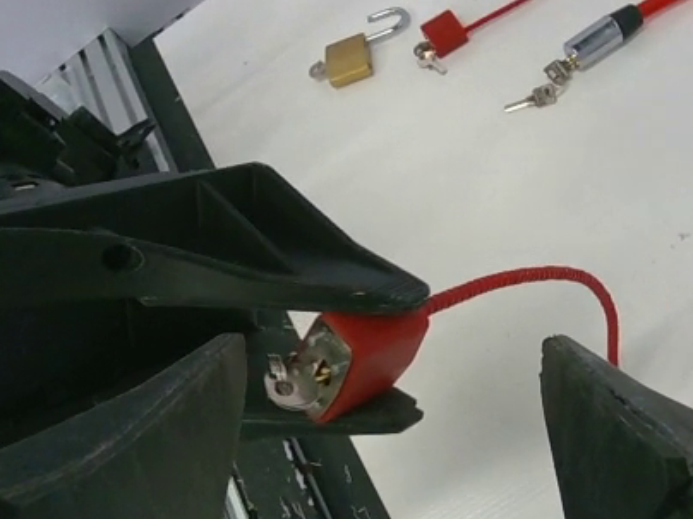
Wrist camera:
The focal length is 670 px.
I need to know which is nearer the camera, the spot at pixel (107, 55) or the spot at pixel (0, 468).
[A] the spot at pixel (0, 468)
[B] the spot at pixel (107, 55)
A
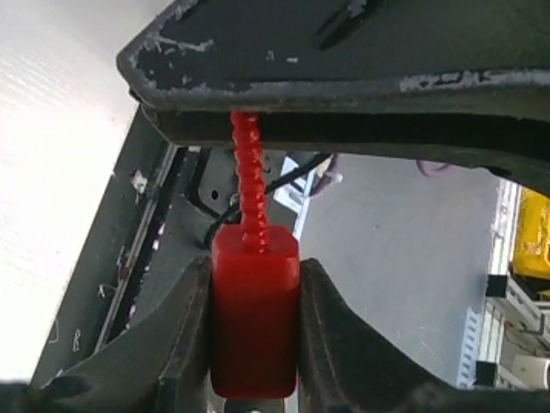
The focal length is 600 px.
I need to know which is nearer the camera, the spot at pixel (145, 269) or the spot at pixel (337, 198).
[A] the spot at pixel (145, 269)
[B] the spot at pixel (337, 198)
A
